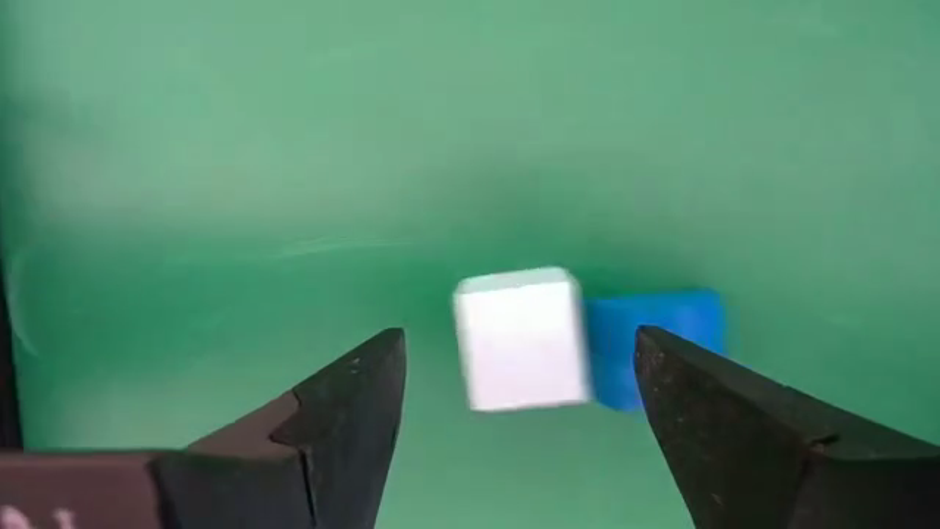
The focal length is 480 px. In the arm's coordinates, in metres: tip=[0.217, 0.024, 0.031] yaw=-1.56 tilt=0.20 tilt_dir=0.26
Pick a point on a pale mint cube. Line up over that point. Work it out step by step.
Pale mint cube: pixel (517, 338)
Spot straight below the gripper: (516, 341)
Gap right in the picture ≈ 0.000 m
Gap up in the picture ≈ 0.001 m
Picture right, in the arm's axes = (cos(yaw), sin(yaw)) = (cos(-1.56), sin(-1.56)) = (0.011, -1.000)
Picture up, in the arm's axes = (-sin(yaw), cos(yaw)) = (1.000, 0.011)
Move = gap right * picture right + gap up * picture up = 0.000 * (0.011, -1.000) + 0.001 * (1.000, 0.011) = (0.001, 0.000) m
Goal = tip + move = (0.217, 0.024) + (0.001, 0.000) = (0.218, 0.024) m
Distance to move = sqrt(0.001^2 + 0.000^2) = 0.001 m
Lined up before moving (within 0.02 m)? 0.001 < 0.02, so yes
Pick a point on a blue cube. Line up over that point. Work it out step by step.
Blue cube: pixel (619, 334)
Spot straight below the gripper: (516, 341)
Gap right in the picture ≈ 0.028 m
Gap up in the picture ≈ -0.001 m
Picture right, in the arm's axes = (cos(yaw), sin(yaw)) = (cos(-1.56), sin(-1.56)) = (0.011, -1.000)
Picture up, in the arm's axes = (-sin(yaw), cos(yaw)) = (1.000, 0.011)
Move = gap right * picture right + gap up * picture up = 0.028 * (0.011, -1.000) + (-0.001) * (1.000, 0.011) = (-0.001, -0.028) m
Goal = tip + move = (0.217, 0.024) + (-0.001, -0.028) = (0.216, -0.004) m
Distance to move = sqrt((-0.001)^2 + (-0.028)^2) = 0.028 m
Lined up before moving (within 0.02 m)? 0.028 >= 0.02, so no
